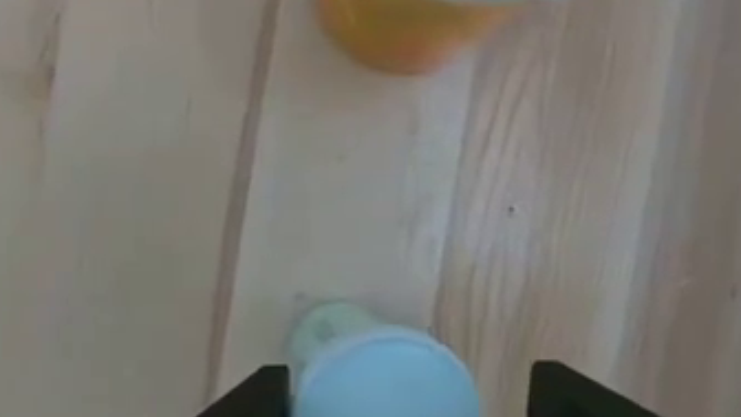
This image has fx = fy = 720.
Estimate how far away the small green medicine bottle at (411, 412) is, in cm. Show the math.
Real size ~ 2.5 cm
Edge pixels: (292, 412), (479, 412)
Apparent size = 479 - 292 = 187 px
Distance = focal length * real size / apparent size = 720 * 2.5 / 187 = 9.6 cm
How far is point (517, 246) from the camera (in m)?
0.159
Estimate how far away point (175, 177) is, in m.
0.152
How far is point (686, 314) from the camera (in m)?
0.162
